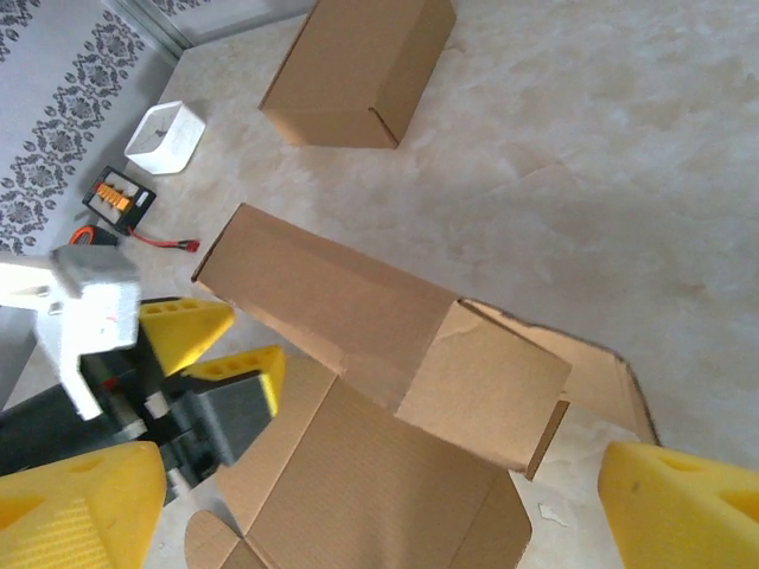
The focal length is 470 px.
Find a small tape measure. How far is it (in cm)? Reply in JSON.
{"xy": [90, 234], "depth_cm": 58.5}
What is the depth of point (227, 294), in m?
0.229
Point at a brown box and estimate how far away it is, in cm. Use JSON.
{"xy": [349, 486], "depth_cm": 32.5}
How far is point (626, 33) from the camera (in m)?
0.357
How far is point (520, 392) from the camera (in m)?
0.172
